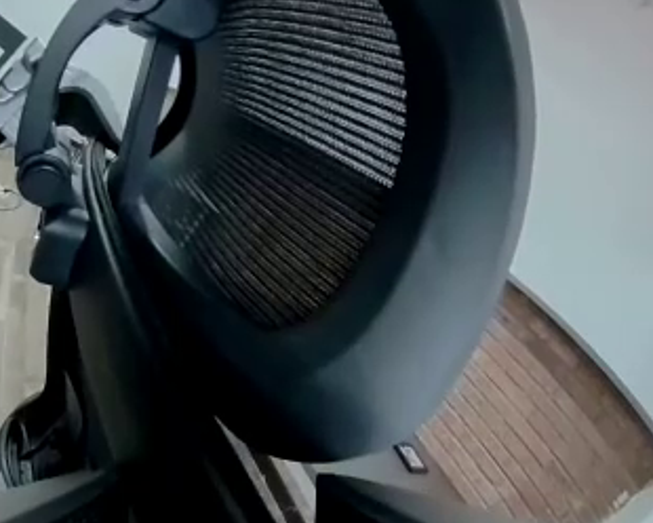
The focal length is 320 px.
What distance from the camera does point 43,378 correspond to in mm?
821

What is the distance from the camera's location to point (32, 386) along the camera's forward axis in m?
0.755

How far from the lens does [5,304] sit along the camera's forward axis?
910mm

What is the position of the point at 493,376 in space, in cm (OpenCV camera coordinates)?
(64.2, 39.6, 115.9)

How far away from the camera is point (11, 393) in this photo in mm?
668

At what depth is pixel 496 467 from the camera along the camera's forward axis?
3.335ft

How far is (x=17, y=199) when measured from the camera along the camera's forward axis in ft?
5.247

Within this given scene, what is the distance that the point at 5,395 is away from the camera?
0.642 m

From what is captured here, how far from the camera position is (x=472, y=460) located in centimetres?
104.8

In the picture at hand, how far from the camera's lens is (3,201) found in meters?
1.435
